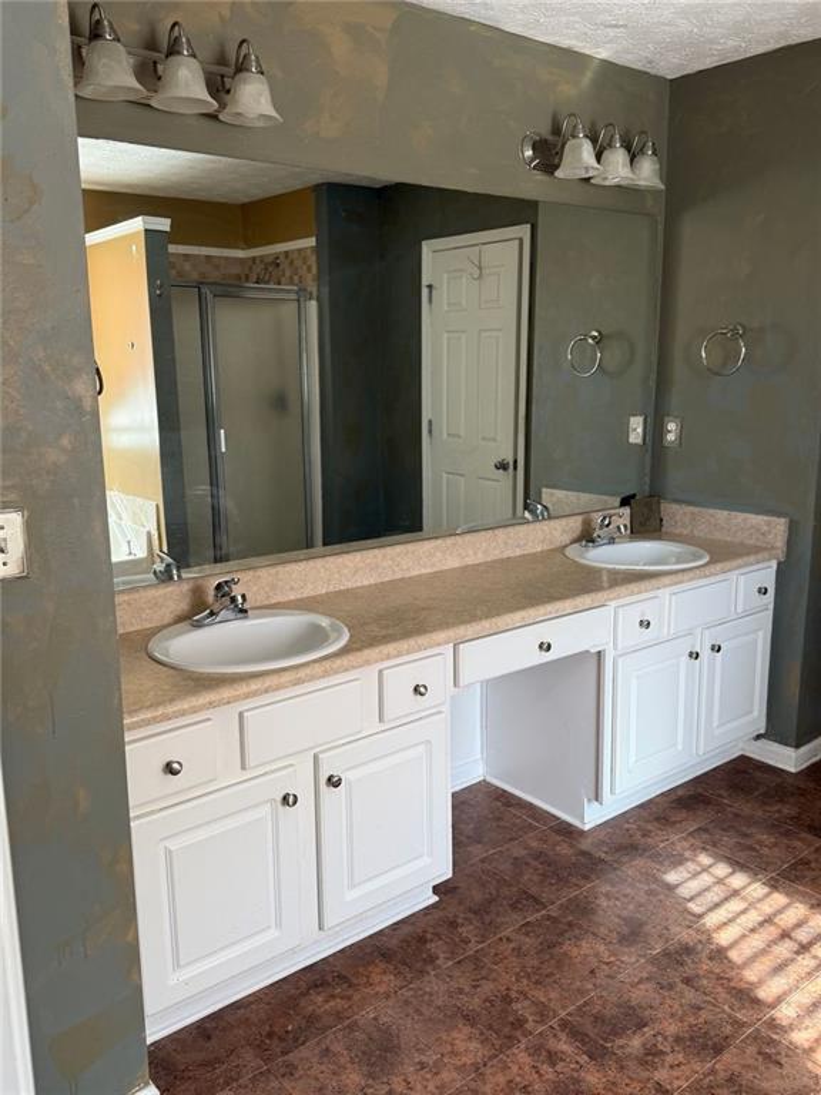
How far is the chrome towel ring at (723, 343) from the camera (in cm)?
328.1
